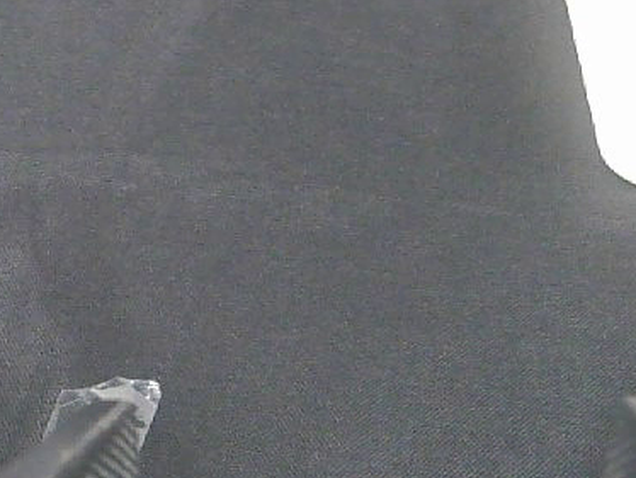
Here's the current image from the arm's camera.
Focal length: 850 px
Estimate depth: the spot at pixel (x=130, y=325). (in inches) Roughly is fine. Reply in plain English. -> The estimated depth of the spot at pixel (x=130, y=325) from the camera is 16 inches.
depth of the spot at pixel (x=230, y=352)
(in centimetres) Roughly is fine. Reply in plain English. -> The distance between the lens and the spot at pixel (x=230, y=352) is 41 centimetres.
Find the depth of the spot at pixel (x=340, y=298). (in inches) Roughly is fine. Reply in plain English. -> Along the camera's viewing axis, the spot at pixel (x=340, y=298) is 17 inches out.
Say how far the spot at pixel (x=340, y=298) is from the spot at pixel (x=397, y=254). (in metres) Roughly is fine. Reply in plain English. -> The segment joining the spot at pixel (x=340, y=298) and the spot at pixel (x=397, y=254) has a length of 0.04 metres.
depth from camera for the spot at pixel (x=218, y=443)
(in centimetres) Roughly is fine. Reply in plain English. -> The estimated depth of the spot at pixel (x=218, y=443) from the camera is 38 centimetres.
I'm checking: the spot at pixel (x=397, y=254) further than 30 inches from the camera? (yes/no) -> no
